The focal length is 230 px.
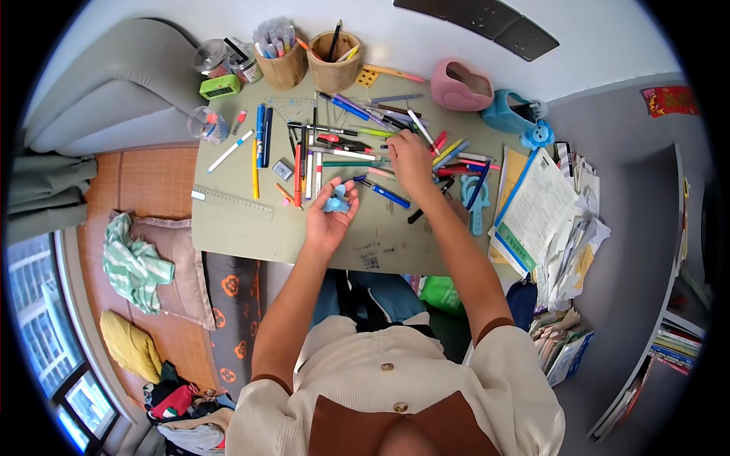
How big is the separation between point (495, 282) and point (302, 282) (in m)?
0.30

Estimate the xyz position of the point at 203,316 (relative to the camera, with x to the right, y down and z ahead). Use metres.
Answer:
(-0.606, 0.326, 0.687)

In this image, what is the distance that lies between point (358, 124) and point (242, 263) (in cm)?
65.4

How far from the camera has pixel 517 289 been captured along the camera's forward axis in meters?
0.53

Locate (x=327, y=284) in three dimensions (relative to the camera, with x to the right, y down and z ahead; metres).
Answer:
(-0.098, 0.150, 0.624)

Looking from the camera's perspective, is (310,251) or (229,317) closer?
(310,251)

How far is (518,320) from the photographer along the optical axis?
1.747 feet

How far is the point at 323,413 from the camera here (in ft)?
0.53

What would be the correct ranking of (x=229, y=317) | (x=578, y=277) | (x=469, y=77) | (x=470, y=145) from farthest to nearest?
(x=229, y=317) → (x=578, y=277) → (x=470, y=145) → (x=469, y=77)

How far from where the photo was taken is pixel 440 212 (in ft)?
1.18

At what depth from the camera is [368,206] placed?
46.5cm

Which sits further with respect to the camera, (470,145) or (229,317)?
(229,317)

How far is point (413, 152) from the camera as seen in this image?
36.6 cm

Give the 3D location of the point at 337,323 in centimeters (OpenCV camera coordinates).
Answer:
(-4.7, 16.8, 39.8)

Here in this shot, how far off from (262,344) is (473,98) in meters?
0.56

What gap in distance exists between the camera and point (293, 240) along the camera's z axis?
1.466ft

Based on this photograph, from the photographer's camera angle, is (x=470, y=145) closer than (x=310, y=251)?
No

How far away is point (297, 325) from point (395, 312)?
0.629ft

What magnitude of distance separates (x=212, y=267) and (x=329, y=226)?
59.3 centimetres

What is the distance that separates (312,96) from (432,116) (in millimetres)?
259

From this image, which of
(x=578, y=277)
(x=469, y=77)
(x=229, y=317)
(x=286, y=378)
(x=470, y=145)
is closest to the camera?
(x=286, y=378)

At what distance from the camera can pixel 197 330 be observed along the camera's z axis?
72.6cm

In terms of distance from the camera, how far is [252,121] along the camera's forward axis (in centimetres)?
40.3
